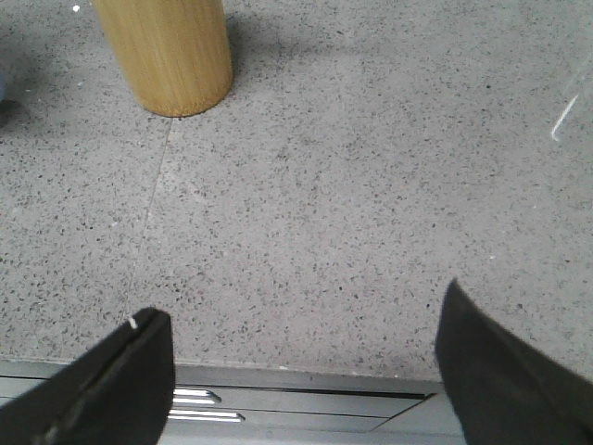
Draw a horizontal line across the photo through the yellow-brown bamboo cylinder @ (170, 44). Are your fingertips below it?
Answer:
yes
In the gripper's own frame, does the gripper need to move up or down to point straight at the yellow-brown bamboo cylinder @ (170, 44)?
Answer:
up
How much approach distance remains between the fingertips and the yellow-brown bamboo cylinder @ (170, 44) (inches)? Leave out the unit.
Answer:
8.0
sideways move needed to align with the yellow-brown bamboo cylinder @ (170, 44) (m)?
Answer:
left by 0.081
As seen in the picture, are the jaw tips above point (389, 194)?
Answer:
no
